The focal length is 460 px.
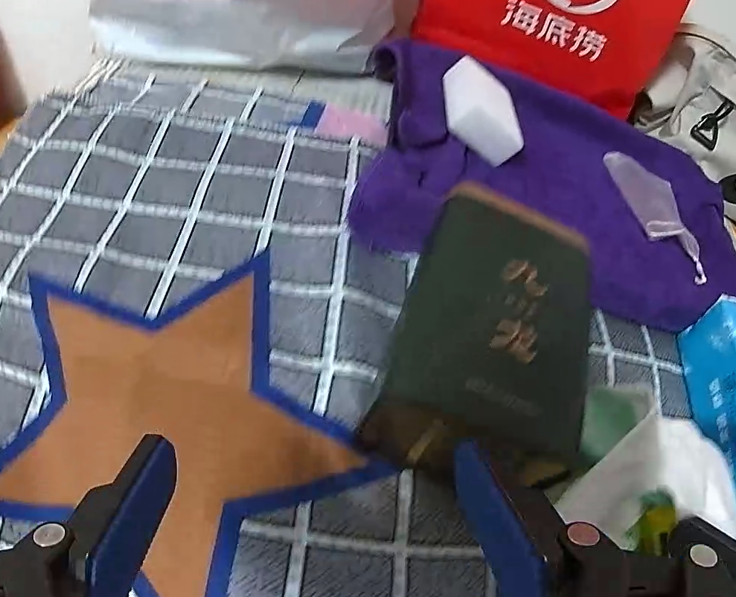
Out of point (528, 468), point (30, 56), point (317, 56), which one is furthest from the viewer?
point (30, 56)

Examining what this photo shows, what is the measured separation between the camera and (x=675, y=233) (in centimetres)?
32.3

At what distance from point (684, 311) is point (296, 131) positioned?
289mm

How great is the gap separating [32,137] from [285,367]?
0.239 meters

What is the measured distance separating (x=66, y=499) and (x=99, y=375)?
0.058 metres

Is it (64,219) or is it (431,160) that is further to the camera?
(431,160)

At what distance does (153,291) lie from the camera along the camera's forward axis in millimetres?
206

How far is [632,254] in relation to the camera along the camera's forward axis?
306 millimetres

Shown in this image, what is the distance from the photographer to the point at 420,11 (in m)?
0.340

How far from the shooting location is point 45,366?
17.0 cm

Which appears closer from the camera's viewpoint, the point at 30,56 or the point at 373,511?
the point at 373,511

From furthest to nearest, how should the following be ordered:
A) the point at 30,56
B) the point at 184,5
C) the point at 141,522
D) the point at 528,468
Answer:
1. the point at 30,56
2. the point at 184,5
3. the point at 528,468
4. the point at 141,522

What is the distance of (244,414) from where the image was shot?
0.609ft

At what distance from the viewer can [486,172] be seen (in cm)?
31.0

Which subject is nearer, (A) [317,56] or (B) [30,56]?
(A) [317,56]

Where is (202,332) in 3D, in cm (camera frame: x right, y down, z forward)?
(-7.6, 1.6, 20.1)

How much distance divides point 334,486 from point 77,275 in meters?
0.163

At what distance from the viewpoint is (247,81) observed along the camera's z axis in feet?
1.044

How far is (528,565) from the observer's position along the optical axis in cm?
6.9

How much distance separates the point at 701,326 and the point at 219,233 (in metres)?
0.312

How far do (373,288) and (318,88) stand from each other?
7.53 inches

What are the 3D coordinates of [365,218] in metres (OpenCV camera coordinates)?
(-0.001, -0.042, 0.239)

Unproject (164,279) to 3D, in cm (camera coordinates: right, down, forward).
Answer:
(-10.1, -1.0, 21.1)
